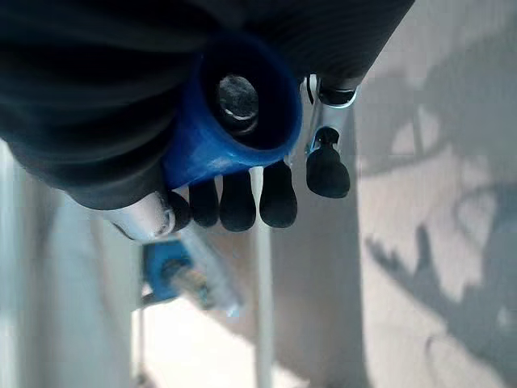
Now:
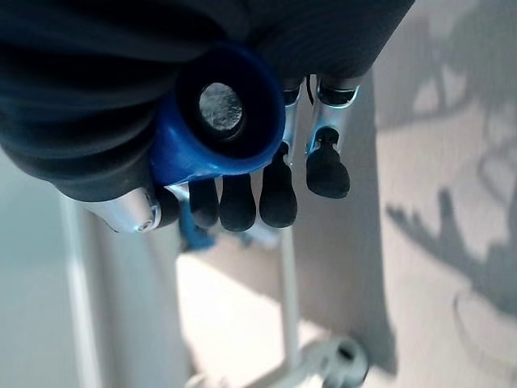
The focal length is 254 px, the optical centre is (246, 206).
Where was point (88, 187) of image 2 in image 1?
on the gripper
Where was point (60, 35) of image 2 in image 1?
on the gripper
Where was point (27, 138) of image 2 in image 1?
on the gripper
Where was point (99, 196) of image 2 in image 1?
on the gripper
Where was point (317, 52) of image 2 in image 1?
on the gripper
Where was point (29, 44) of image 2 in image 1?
on the gripper
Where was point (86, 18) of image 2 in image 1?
on the gripper
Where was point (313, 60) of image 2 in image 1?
on the gripper
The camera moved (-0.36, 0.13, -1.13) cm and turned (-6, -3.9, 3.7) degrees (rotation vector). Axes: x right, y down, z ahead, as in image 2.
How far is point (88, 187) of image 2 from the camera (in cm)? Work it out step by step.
In image 1: it moves with the camera, so can't triangulate
Estimated depth ≈ 6.7 cm
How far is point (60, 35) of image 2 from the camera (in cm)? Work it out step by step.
In image 1: it moves with the camera, so can't triangulate
Estimated depth ≈ 3.6 cm
